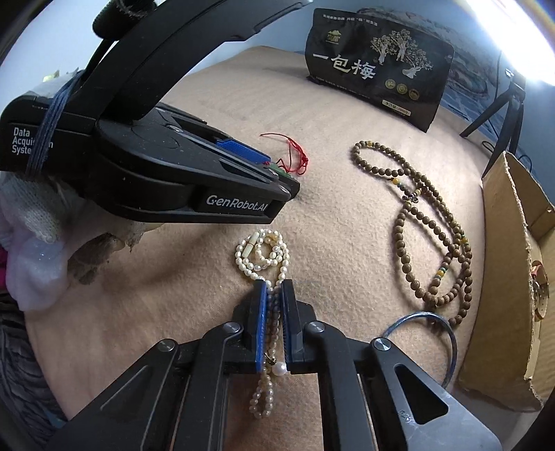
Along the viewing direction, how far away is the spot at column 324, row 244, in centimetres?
Roughly 14.0 centimetres.
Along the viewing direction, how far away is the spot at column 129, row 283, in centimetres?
Roughly 12.7 centimetres.
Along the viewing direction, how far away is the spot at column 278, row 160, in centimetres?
Roughly 18.4 centimetres.
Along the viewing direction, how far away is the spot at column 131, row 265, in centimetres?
Roughly 13.5 centimetres.
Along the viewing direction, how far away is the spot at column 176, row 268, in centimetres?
Roughly 13.4 centimetres.
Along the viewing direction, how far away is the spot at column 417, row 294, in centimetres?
Roughly 11.0 centimetres.
